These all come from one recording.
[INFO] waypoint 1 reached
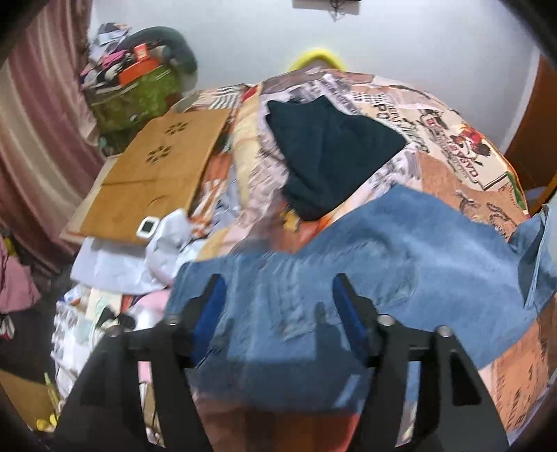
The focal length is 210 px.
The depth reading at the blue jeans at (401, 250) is 204 millimeters.
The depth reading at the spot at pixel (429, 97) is 565 millimeters.
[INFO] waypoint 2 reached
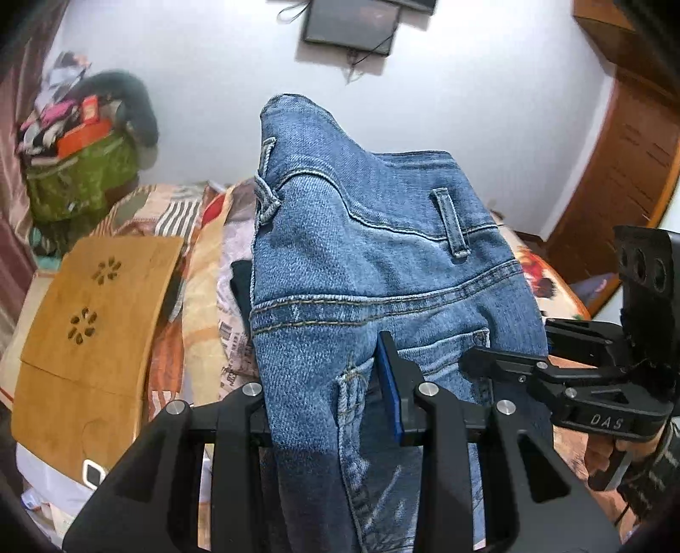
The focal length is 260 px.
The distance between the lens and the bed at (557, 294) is 483 millimeters.
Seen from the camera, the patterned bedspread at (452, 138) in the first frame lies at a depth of 468 millimeters.
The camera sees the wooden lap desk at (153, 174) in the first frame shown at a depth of 457 millimeters.
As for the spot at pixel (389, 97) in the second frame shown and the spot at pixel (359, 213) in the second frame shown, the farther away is the spot at pixel (389, 97) in the second frame shown.
